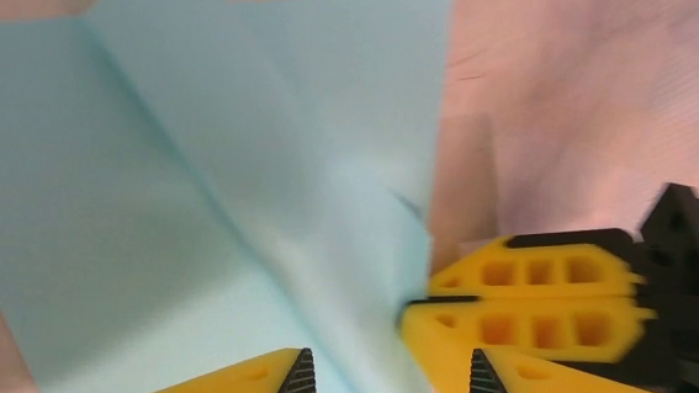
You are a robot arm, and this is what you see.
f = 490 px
[request] left/right distance from the fingertips to the turquoise-blue paper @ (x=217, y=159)
(Unit: cm) Just the number. Use signs: + is right.
[reply] -3.2
[request] Robot, how far forward along the approach axis is the turquoise-blue paper from your fingertips (cm)? Just the number.
[reply] 1.5
[request] In this camera frame, is the turquoise-blue paper above or below where the gripper is pointing, i.e. should it move up or down?
[reply] up
